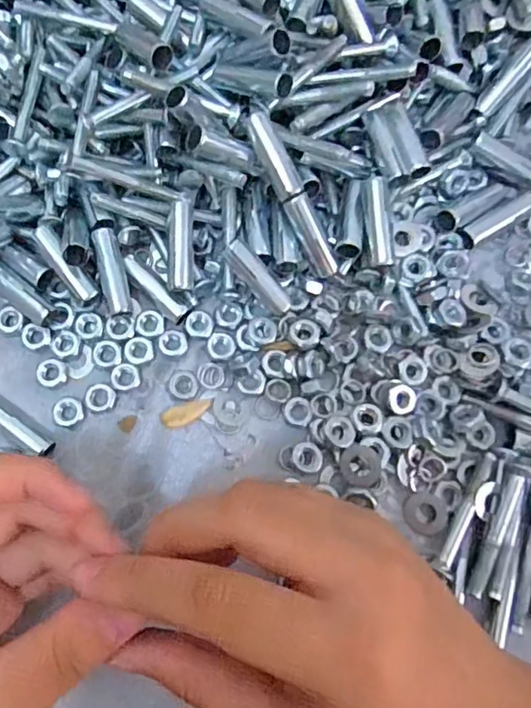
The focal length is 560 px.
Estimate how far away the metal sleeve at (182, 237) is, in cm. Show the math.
Opposite edges: (180, 195), (180, 293)
Actual span ≈ 4.3 cm
Span in the image = 293 - 195 = 98 px
Depth = focal length · actual span / span in the image = 560 · 4.3 / 98 = 24.6 cm
